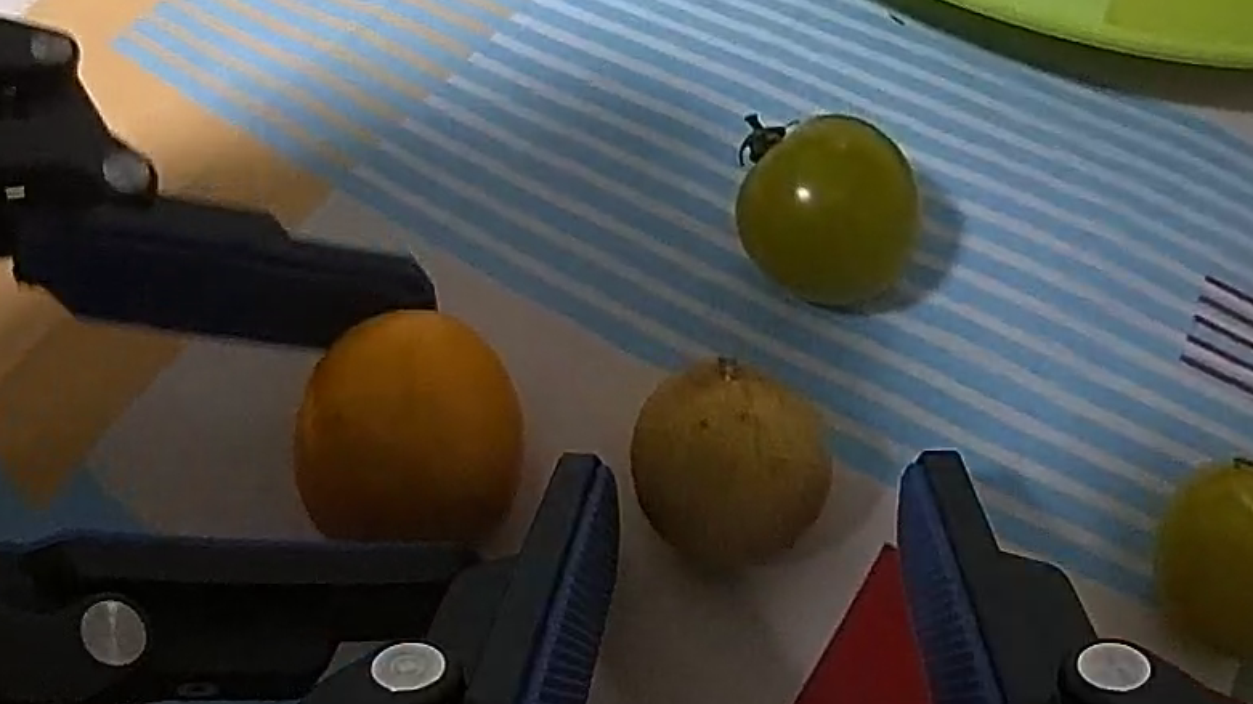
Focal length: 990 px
Which side of the brownish round fruit at 732,462 would I tap, left or right as seen in the image, to move it closer to the orange at 403,428?
[a] left
[b] right
b
To tow the brownish round fruit at 732,462 farther from the orange at 403,428, which way should the robot drag it, left or right?
[a] right
[b] left
a
If you crop this photo a little at a time from the top edge, which of the orange at 403,428 or the green tomato at 825,212 gets cut off first?
[a] the orange
[b] the green tomato
b
If I flick the green tomato at 825,212 sideways toward whichever left-or-right border of the image is farthest, does it go left or right?
[a] right
[b] left
b
